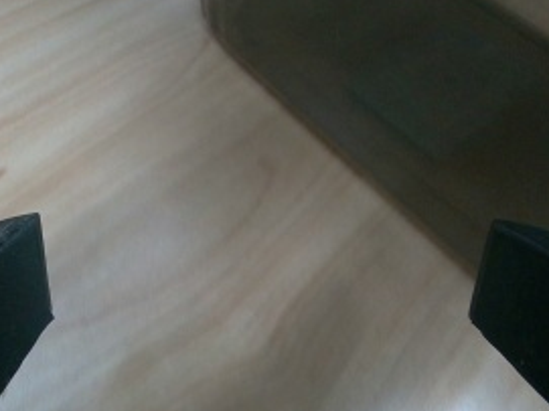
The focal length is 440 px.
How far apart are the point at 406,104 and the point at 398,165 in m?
0.03

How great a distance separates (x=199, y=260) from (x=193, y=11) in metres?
0.12

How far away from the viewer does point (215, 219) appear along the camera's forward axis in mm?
148

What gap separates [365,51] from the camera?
0.649ft

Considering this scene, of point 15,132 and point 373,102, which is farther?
point 373,102

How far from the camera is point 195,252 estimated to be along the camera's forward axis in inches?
5.55

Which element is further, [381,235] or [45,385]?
[381,235]

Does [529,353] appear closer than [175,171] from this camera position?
Yes

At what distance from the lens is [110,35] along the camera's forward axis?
18.1 cm

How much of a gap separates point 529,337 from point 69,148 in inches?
5.69

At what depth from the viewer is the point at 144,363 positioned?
0.12 m

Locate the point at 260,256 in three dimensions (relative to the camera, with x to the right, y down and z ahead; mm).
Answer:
(-5, 17, 144)

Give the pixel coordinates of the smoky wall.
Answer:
(438, 106)

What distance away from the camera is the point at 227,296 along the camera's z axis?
0.445 feet

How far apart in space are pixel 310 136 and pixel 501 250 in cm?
9.5

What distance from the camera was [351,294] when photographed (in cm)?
14.3

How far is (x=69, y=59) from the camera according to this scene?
0.563 ft

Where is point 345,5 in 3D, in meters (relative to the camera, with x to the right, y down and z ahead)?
(0.032, -0.092, 0.211)
